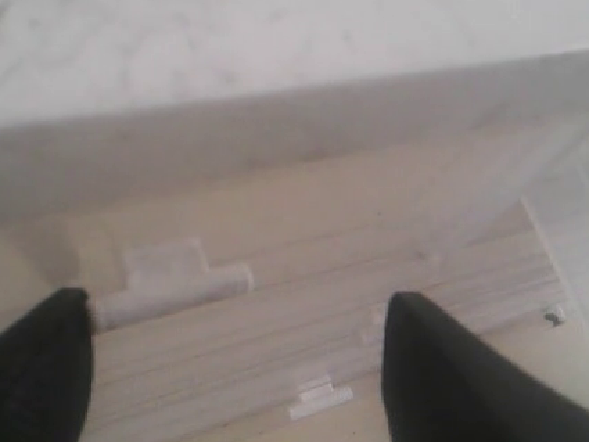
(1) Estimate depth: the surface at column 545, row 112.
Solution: 10.4 centimetres.
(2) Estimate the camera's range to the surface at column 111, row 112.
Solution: 6.1 centimetres.
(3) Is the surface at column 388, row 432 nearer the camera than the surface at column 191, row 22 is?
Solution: No.
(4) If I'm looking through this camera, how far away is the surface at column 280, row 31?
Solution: 7.2 centimetres.
